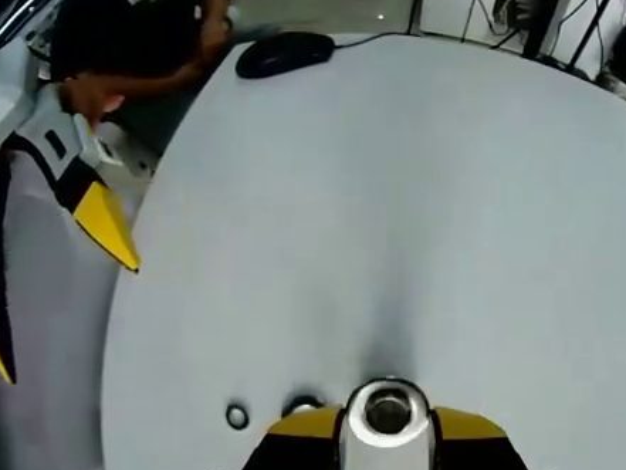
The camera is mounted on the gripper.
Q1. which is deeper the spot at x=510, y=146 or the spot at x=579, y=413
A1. the spot at x=510, y=146

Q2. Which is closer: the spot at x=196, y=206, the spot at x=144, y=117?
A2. the spot at x=196, y=206

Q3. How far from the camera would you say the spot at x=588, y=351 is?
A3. 132 millimetres

